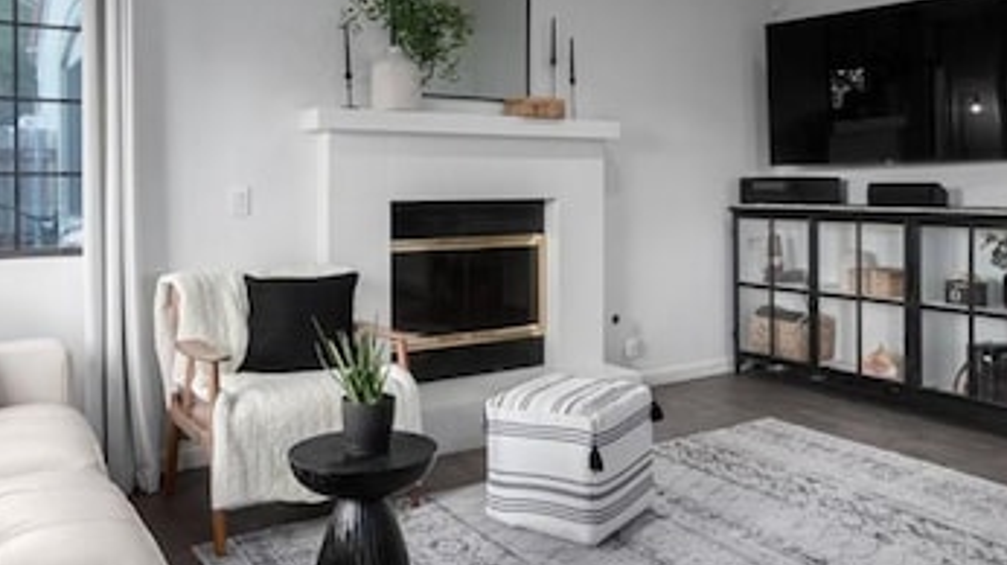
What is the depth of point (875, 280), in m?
4.773
